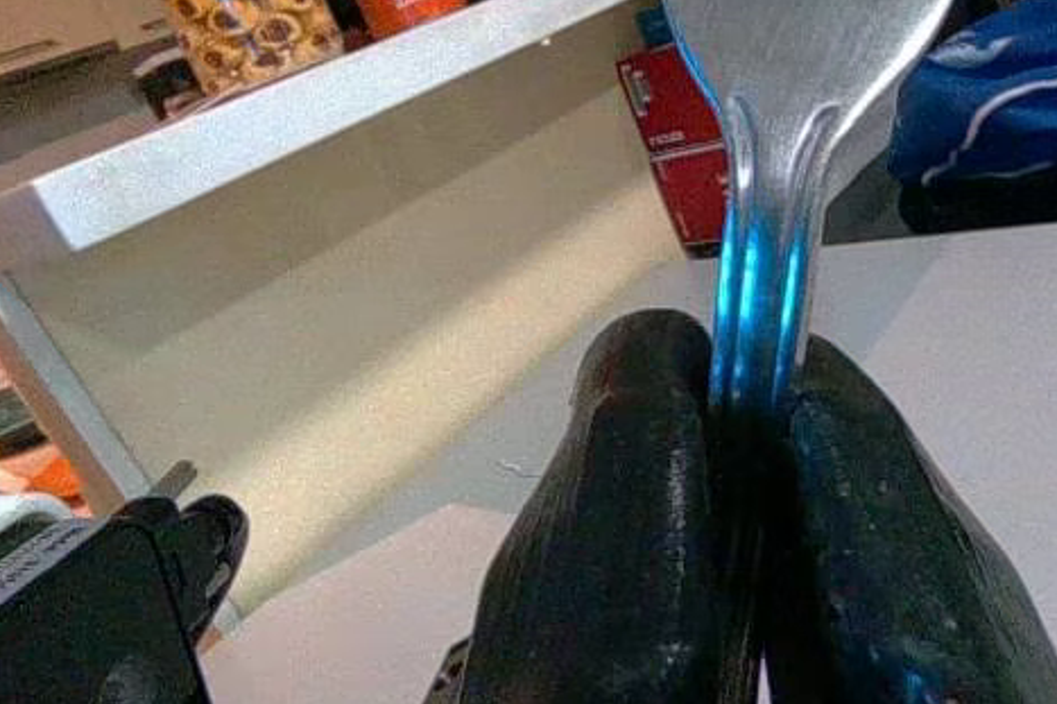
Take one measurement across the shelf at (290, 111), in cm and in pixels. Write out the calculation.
Physical size: about 3.4 cm
Opposite edges: (278, 81), (305, 146)
Size in the image = sqrt((305 - 278)^2 + (146 - 81)^2) = 70 px
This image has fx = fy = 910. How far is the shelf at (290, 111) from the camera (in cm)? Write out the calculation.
Distance = focal length * physical size / size in the image = 910 * 3.4 / 70 = 44.2 cm
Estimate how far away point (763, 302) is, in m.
0.083
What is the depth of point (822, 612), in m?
0.061
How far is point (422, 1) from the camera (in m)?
0.574
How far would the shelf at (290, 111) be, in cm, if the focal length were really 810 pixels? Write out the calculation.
Distance = focal length * physical size / size in the image = 810 * 3.4 / 70 = 39.3 cm
